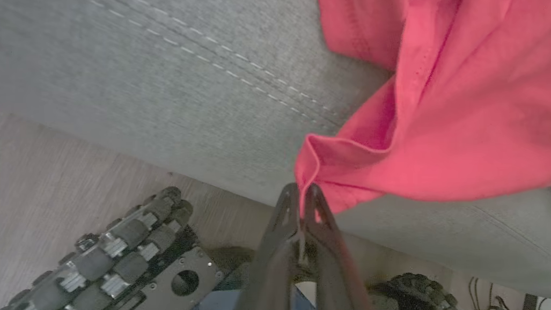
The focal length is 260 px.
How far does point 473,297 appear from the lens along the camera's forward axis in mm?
626

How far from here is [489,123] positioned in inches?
6.08

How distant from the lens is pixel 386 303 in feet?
1.274

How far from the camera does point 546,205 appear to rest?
24.0cm

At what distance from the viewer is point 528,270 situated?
29.7 cm

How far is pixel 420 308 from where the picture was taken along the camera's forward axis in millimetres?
396
